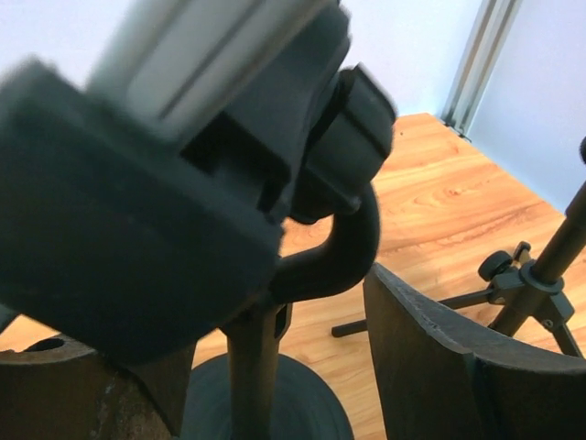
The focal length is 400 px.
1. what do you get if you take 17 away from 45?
45 minus 17 is 28.
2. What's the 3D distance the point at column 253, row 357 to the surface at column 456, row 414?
2.9 inches.
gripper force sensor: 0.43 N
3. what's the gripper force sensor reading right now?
it's reading 0.43 N.
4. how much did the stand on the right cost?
i can't tell its price from a photo.
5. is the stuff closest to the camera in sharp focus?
no, the dark and silvery parts nearest the camera at the upper left look blurry.
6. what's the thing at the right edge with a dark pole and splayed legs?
a tripod-style stand
